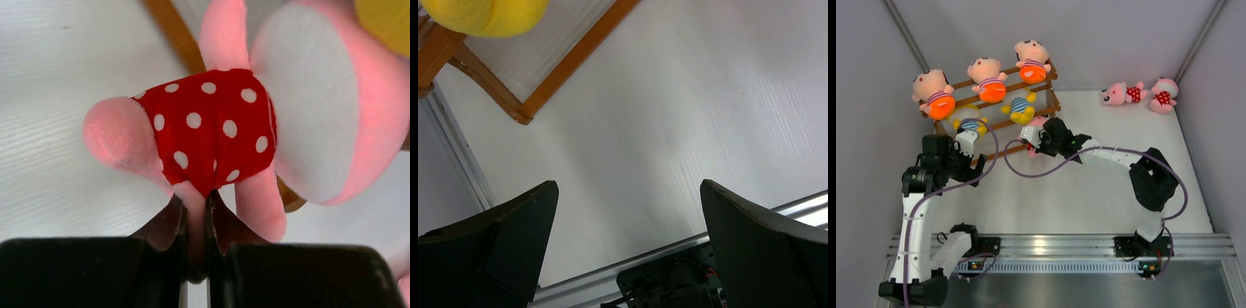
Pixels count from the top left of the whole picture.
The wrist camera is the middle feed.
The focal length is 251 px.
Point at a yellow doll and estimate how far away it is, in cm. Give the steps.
Position in the image: (488, 13)
Edges: (433, 18), (540, 18)
Span in the image = 540 - 433 = 107 px
Actual span ~ 6.5 cm
Distance from the camera = focal length * actual span / span in the image = 251 * 6.5 / 107 = 15.2 cm
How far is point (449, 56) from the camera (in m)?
0.209
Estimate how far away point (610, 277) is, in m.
0.395
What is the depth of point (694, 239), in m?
0.371
